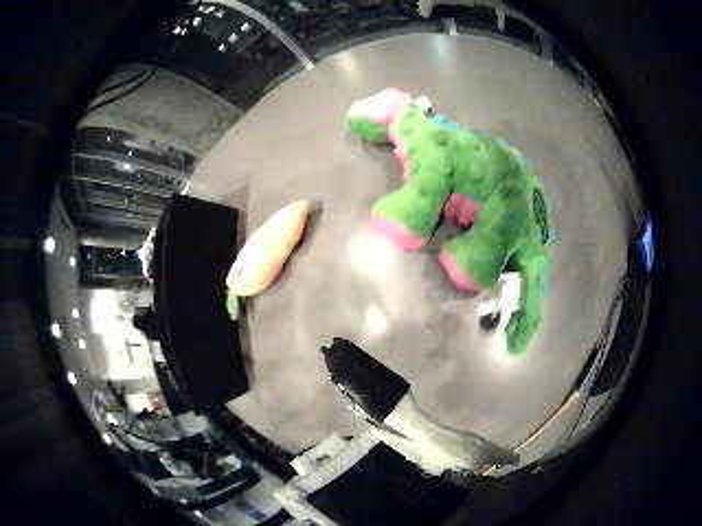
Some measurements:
(1) Estimate the extra distance from the camera to the spot at pixel 233,261 compared with the spot at pixel 420,226.
Solution: 18.1cm
(2) does the spot at pixel 277,163 sit further than 20cm away from the lens
Solution: yes
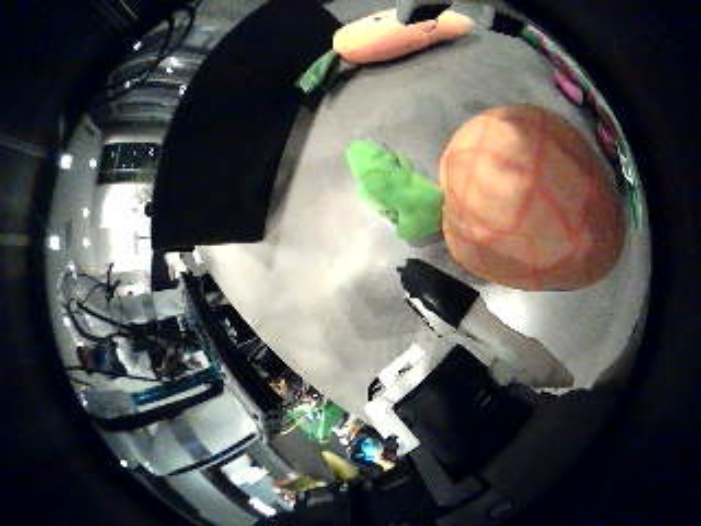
(3) does the spot at pixel 441,207 sit further than 3cm away from the lens
Solution: yes
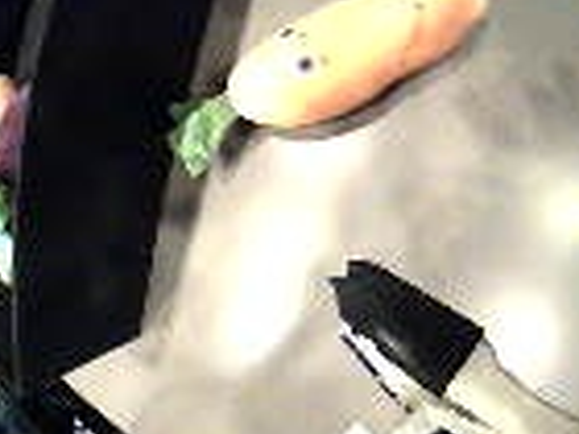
(4) does the spot at pixel 332,105 sit further than 10cm away from the lens
Solution: yes
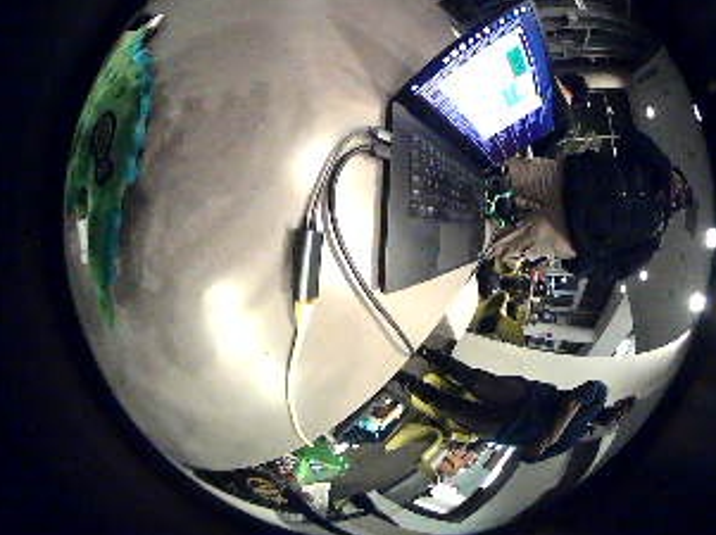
(5) does the spot at pixel 488,300 sit further than 100cm away from the lens
Solution: yes
